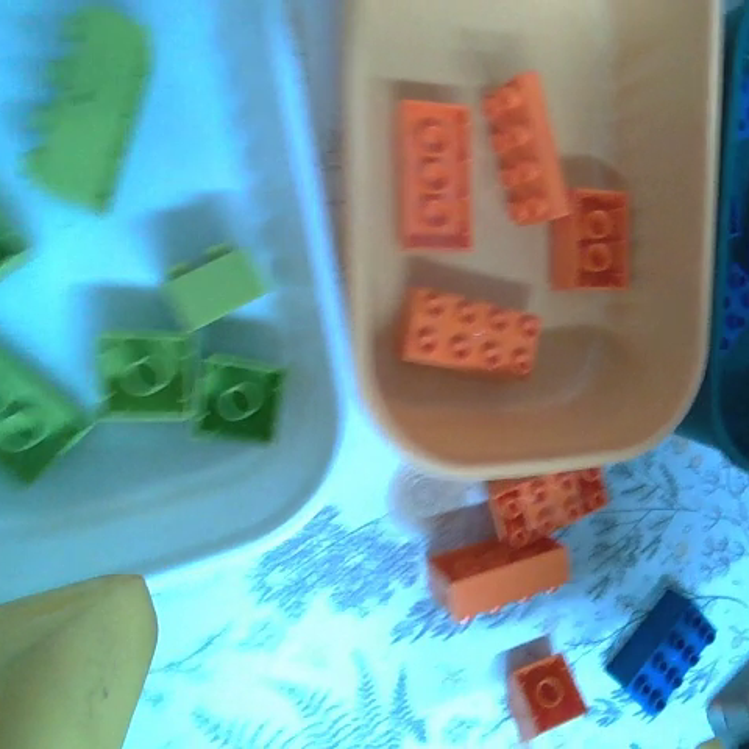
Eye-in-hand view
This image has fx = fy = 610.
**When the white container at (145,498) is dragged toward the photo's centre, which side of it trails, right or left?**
left

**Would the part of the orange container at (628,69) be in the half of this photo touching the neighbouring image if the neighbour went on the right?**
yes

